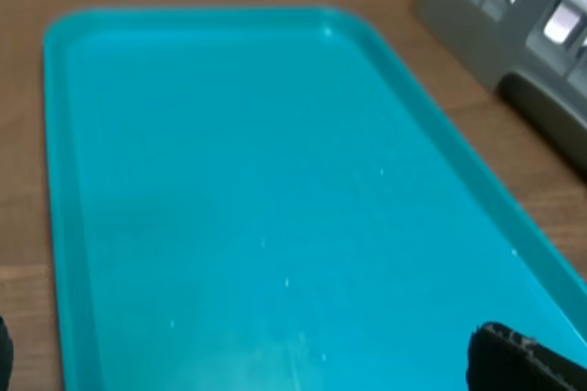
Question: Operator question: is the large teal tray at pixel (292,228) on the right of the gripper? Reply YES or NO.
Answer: YES.

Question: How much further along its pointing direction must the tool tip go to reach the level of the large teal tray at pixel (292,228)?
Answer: ~0.191 metres.

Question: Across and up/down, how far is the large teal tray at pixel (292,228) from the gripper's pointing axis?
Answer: Right by 0.031 metres / down by 0.096 metres.

